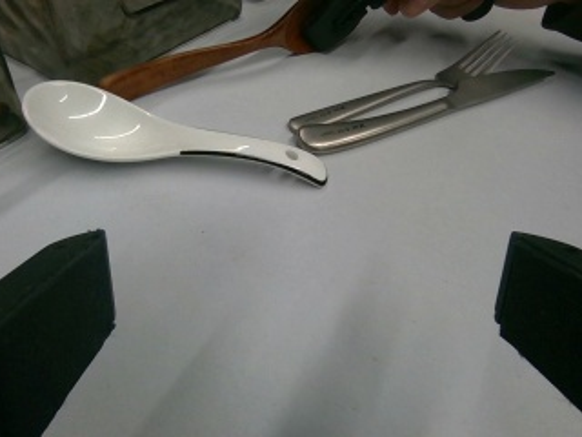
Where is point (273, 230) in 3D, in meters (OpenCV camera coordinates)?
(-0.008, 0.005, 0.170)

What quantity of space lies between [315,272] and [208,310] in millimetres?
46

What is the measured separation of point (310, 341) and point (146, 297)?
0.199 feet

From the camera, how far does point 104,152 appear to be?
0.169 metres

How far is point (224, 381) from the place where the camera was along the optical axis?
0.127 metres

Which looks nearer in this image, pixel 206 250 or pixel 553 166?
pixel 206 250

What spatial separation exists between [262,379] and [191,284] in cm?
4.3

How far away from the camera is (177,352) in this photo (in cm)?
12.9

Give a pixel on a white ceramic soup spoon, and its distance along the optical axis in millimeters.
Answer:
(157, 132), 178 millimeters

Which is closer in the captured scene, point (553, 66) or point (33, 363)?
point (33, 363)

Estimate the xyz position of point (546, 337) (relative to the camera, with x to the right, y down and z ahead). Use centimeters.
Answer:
(5.0, 2.4, 8.0)

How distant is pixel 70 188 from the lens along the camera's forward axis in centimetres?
16.3

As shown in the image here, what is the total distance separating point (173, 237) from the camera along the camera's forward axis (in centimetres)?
15.7

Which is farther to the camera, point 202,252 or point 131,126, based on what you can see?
point 131,126

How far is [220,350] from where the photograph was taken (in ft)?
0.436

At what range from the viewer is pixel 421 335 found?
15.2 centimetres

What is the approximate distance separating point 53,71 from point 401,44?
0.796 feet

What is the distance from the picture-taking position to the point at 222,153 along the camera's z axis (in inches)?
7.00
